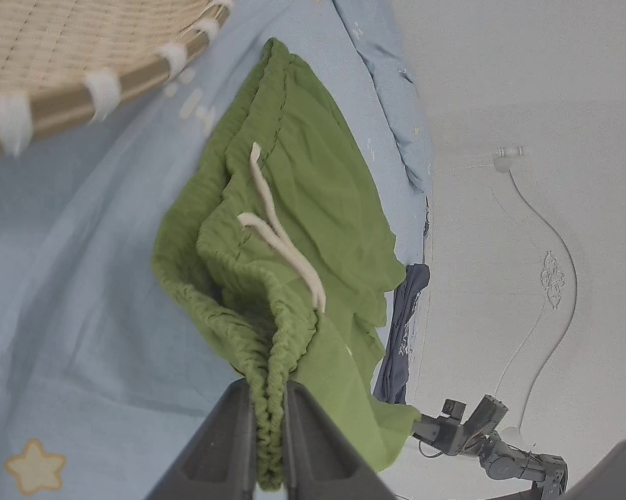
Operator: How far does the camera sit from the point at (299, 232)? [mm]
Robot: 217
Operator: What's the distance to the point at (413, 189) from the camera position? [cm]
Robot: 97.7
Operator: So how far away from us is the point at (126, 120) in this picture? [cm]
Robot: 11.0
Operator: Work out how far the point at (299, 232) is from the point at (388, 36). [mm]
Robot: 699
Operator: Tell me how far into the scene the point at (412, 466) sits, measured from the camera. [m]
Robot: 0.758
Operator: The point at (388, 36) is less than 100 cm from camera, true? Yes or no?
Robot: Yes.
